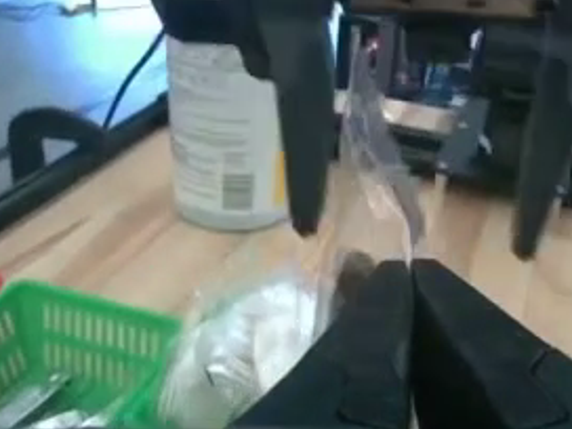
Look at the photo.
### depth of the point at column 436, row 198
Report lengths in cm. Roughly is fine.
63 centimeters

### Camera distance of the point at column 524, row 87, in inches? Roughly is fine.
23 inches

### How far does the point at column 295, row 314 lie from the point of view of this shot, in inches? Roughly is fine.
13 inches

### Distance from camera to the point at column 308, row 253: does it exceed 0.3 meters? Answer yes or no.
yes

